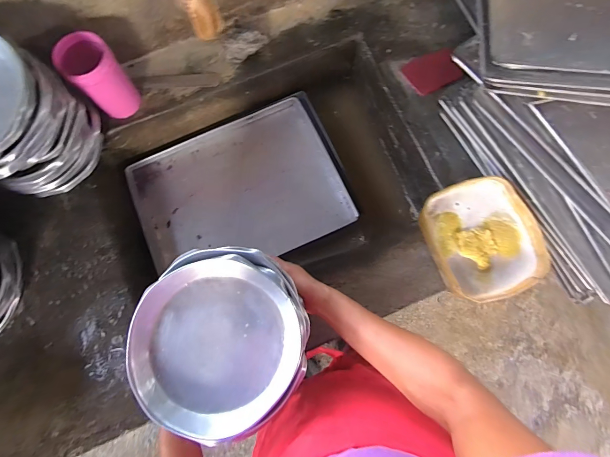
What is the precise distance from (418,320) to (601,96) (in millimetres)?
933

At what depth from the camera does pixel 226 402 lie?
39.1 cm

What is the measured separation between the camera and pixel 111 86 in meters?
0.58

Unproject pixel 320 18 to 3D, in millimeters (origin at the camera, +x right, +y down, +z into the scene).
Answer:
(33, -459, 701)

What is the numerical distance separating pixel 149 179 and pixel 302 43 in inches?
17.94

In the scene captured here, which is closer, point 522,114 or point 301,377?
point 301,377

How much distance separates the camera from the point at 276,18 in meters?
0.70

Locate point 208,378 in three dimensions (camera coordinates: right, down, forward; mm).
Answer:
(-120, 185, 397)

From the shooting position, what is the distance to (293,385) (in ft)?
1.29

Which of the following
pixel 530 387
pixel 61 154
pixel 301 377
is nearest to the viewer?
pixel 301 377

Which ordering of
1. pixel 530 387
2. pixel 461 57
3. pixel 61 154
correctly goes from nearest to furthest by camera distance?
pixel 61 154, pixel 461 57, pixel 530 387

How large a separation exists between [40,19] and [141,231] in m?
0.41

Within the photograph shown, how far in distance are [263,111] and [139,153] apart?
0.30 metres

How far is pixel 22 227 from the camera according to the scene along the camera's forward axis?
0.60 meters

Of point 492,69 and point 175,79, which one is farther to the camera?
point 175,79

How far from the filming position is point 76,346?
1.886 feet

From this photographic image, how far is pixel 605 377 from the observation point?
1227mm

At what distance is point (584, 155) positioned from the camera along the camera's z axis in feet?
1.83

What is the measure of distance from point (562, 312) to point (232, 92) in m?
1.44

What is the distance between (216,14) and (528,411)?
154.5 cm

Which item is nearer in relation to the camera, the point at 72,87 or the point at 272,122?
the point at 72,87

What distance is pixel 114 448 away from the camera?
1166 mm

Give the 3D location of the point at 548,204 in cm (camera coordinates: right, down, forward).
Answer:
(42.7, -4.2, 57.3)
